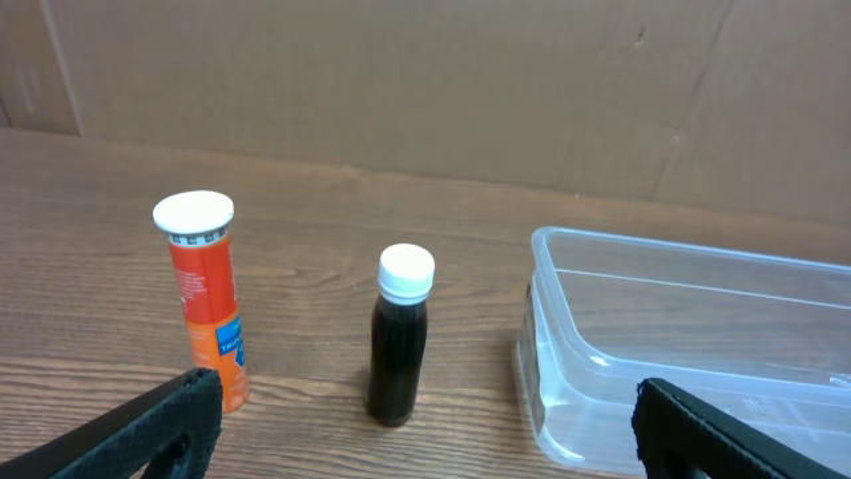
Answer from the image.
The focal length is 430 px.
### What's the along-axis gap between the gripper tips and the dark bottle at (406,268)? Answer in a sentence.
The approach depth from the fingertips to the dark bottle at (406,268) is about 12.4 cm.

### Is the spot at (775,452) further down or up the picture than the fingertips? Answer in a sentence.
In the picture, the spot at (775,452) appears further down.

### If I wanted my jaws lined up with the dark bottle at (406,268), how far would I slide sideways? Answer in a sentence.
Lining my fingers up with the dark bottle at (406,268) takes a sideways move of 1.0 cm to the left.

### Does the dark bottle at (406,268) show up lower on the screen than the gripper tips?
No.

